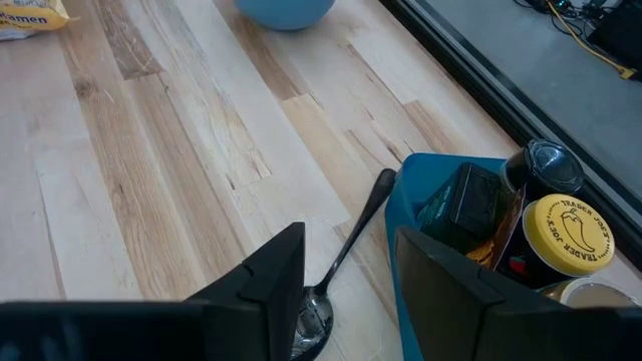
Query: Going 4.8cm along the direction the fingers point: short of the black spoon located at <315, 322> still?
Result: Yes.
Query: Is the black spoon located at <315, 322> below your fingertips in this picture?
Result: Yes.
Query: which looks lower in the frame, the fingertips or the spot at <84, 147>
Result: In the frame, the fingertips appear lower than the spot at <84, 147>.
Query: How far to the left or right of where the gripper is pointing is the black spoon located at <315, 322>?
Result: Estimate: 14mm left.
